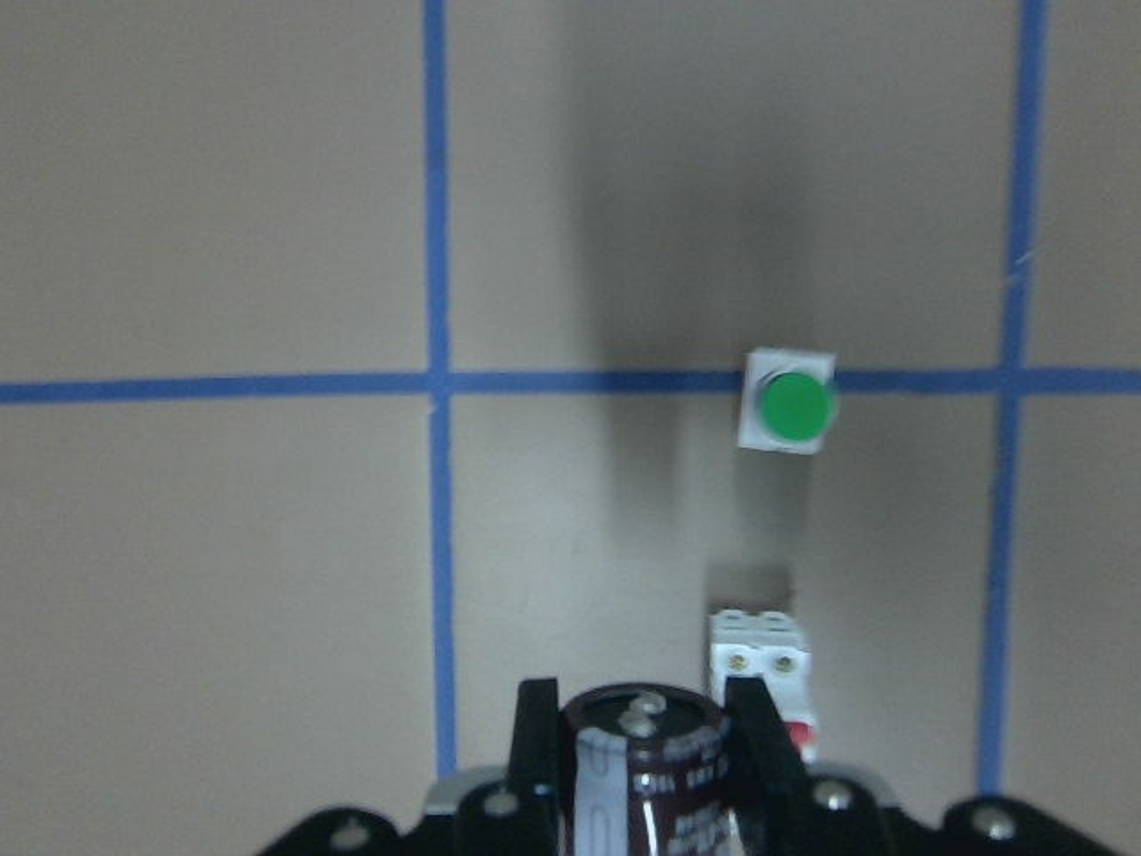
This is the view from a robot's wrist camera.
the green-capped push button at (x=794, y=402) breadth = 2.8 centimetres
